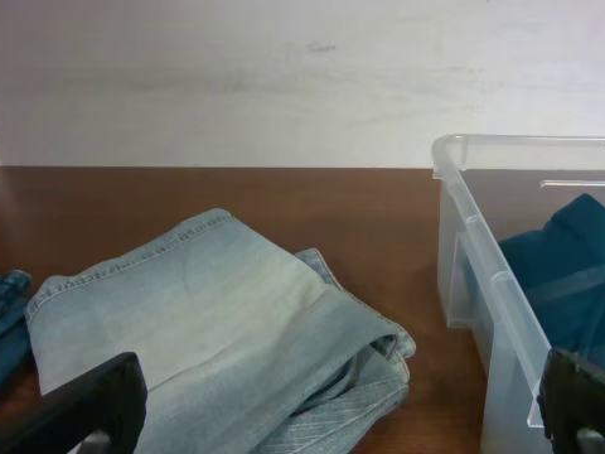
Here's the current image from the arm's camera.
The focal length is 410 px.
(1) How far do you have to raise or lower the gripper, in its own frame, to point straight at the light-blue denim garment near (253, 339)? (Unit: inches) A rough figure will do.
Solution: 5 inches down
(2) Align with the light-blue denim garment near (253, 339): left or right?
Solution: left
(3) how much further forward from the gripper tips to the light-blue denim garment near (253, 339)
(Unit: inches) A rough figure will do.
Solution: 6 inches
